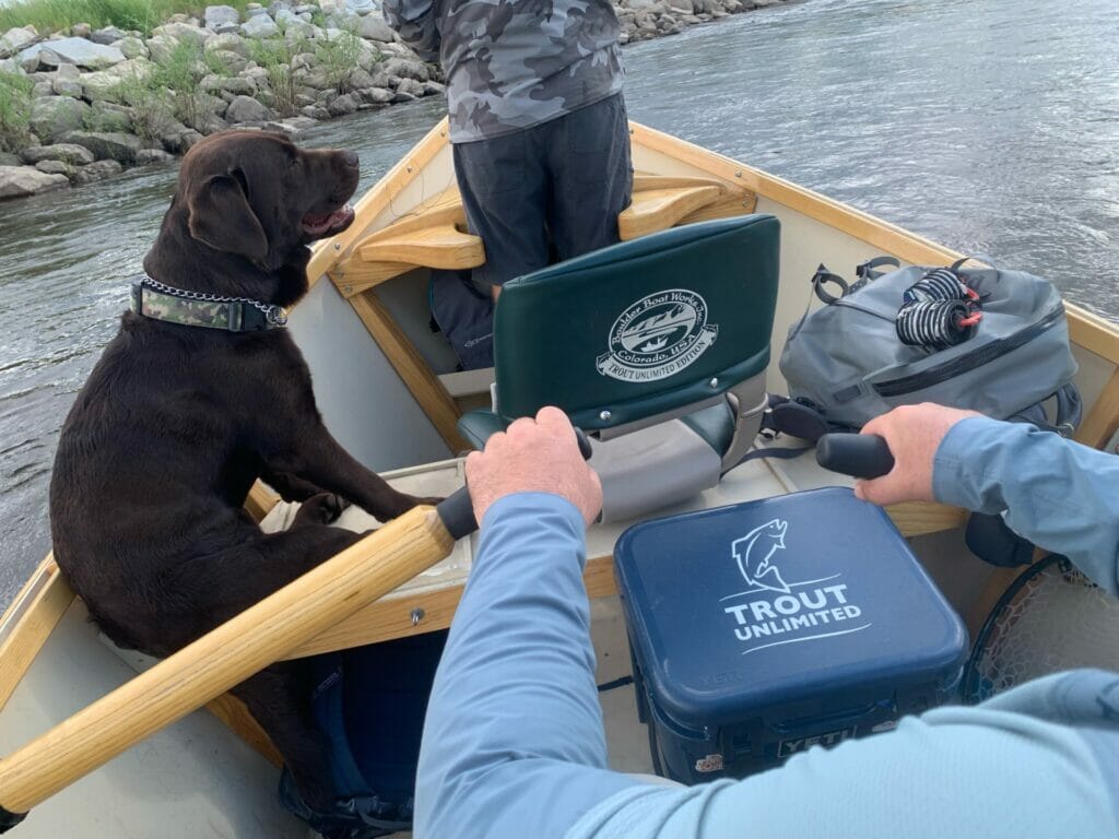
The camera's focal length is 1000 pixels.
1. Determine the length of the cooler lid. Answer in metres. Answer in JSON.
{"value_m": 0.35}
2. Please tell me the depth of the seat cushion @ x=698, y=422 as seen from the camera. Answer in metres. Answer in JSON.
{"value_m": 1.42}
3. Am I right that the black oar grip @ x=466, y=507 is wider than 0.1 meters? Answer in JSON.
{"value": false}
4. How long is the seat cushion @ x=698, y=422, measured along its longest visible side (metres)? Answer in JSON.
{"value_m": 0.39}
